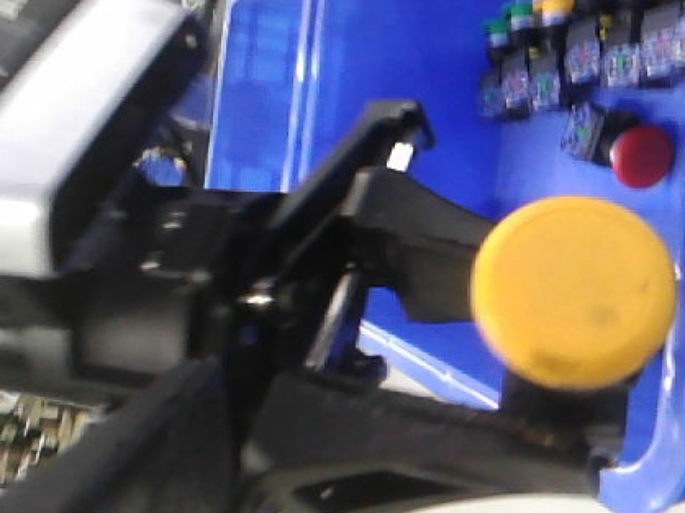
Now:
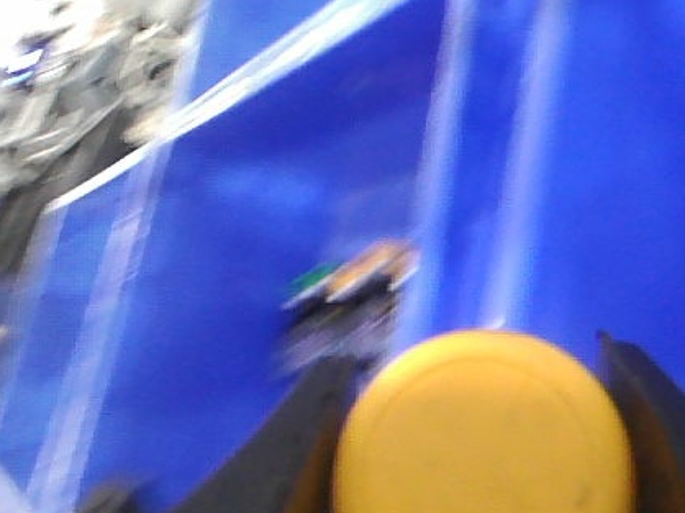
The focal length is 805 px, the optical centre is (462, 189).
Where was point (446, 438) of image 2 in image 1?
moved
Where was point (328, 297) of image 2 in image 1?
[534, 29]
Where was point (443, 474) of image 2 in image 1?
moved
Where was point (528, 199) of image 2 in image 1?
out of view
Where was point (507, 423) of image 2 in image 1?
moved
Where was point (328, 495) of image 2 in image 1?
on the gripper
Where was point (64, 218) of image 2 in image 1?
[243, 9]
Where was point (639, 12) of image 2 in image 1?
out of view
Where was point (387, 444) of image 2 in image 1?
moved
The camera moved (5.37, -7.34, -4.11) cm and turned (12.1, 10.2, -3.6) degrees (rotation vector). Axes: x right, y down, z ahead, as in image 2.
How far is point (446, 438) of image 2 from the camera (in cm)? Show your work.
In image 1: it moved, so can't triangulate
Depth ≈ 10.3 cm
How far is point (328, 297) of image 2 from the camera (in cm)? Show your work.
In image 1: (534, 29)
Lens distortion: small
With the camera's turn undone = (534, 29) rotated by (-12.1, -10.2, 3.6) degrees = (394, 202)
Shift in y = 202 - 297 = -95 px
Pixels from centre = 202 - 189 = 13 px
Depth = (focal length × move down - pixels from centre × move ahead) / shift = (805 × (-7.34) - 13 × (-4.11)) / (-95) = (-5908.7 - (-53.43)) / (-95) = -5855.27 / (-95) = 61.6 cm
